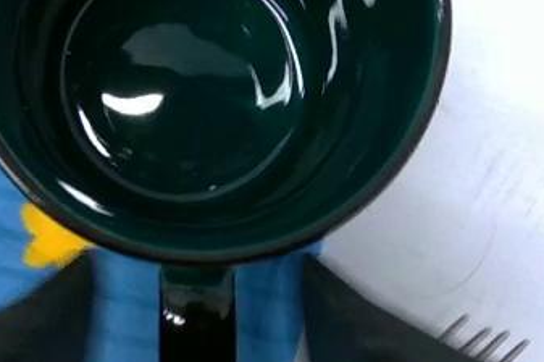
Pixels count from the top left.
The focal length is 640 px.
if the hand moves 10 cm straight ahead, does it still fall short of the shiny dark green mug located at <200, 33>
Yes or no?
Answer:
no
